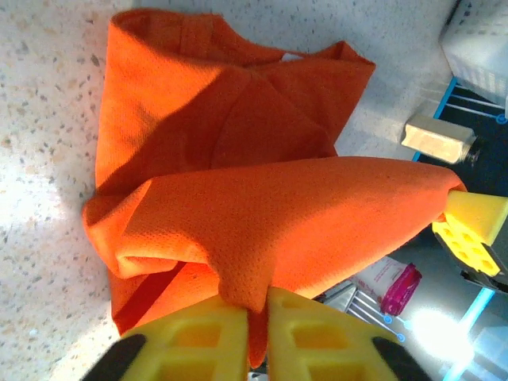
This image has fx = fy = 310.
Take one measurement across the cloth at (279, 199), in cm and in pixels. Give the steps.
Physical span: about 18.0 cm
Edges: (96, 161), (420, 229)
Apparent span = sqrt((420 - 96)^2 + (229 - 161)^2) = 331 px
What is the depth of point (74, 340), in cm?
20.2
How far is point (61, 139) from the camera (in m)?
0.14
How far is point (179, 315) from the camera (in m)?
0.07
